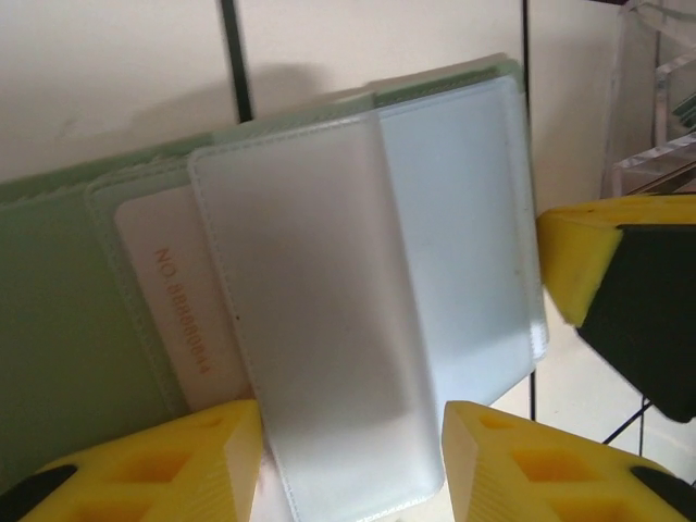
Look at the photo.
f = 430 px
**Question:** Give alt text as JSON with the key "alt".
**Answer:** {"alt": "Yellow gripper fingers near a green card holder with clear sleeves, lying on pale tiles"}

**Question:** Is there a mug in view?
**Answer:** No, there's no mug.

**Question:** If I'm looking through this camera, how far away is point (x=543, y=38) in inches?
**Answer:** 5.6 inches.

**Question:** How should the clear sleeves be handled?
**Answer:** Gently, by the edges, without creasing them.

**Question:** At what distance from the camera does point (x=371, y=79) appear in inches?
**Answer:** 4.2 inches.

